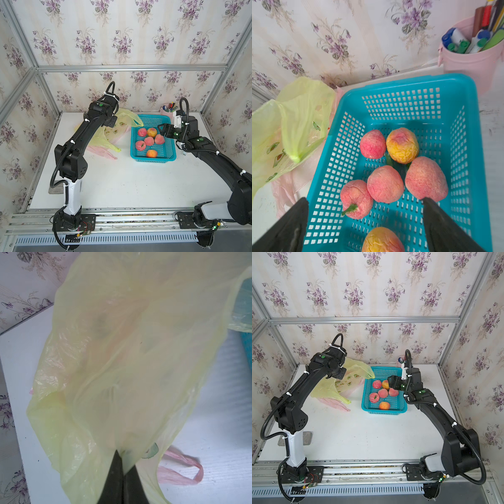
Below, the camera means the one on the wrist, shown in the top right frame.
Input: For the gripper to line up with the cup at (471, 65), what vertical move in the tool frame is needed?
Output: You need 2.6 inches up.
Input: Horizontal alignment with the cup at (471, 65) requires moving which way, left or right?
Output: Hmm, right.
Input: What depth does the camera see the cup at (471, 65) at?
Output: Somewhere near 9.6 inches.
